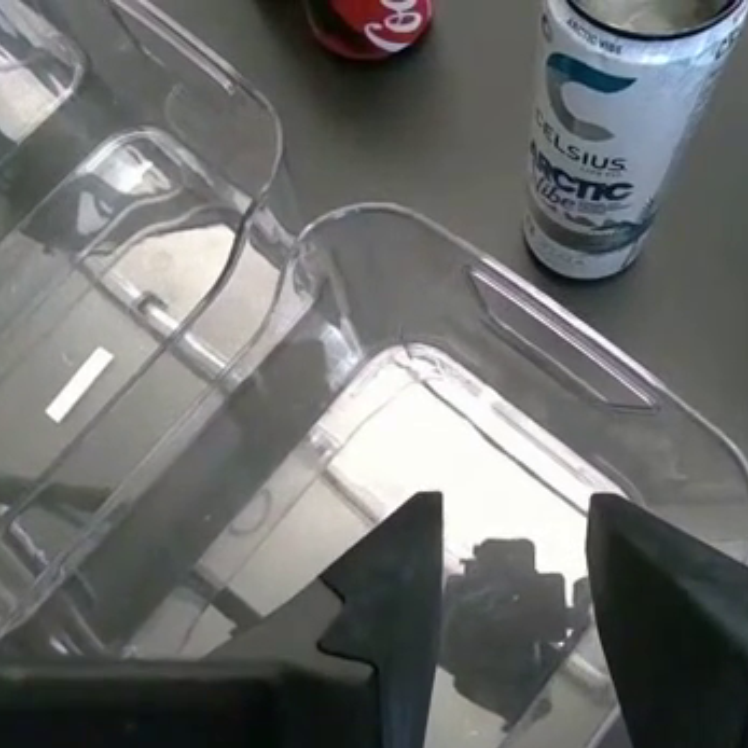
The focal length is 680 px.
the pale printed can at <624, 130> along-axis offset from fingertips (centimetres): 12.9
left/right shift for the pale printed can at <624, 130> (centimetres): right 4.2
